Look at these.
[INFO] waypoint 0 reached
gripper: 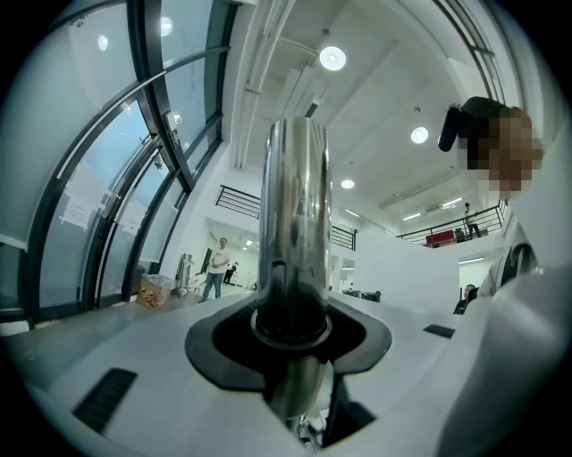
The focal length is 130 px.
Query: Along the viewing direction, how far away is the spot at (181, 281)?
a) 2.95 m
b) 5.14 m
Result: a
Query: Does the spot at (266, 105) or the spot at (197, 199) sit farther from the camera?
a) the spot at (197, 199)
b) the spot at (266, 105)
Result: b
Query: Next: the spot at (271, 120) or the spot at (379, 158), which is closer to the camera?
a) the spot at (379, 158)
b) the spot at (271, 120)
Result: b
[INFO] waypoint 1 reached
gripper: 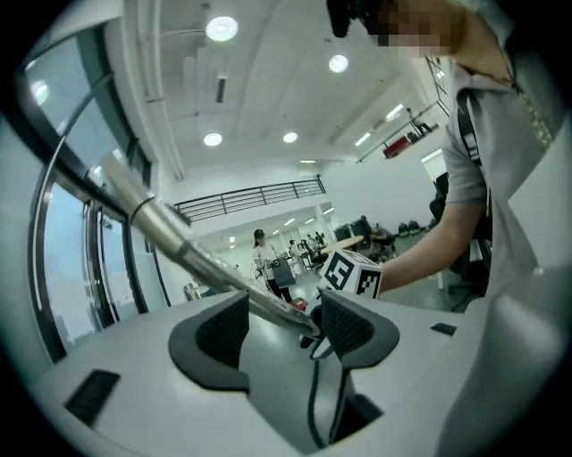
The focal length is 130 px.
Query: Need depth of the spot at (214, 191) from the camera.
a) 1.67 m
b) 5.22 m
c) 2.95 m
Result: b
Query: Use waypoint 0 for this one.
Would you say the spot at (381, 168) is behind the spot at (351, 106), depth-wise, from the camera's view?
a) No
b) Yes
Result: b
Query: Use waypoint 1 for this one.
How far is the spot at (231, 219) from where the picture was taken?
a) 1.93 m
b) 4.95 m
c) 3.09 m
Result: b
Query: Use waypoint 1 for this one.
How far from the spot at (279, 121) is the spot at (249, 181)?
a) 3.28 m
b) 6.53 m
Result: a
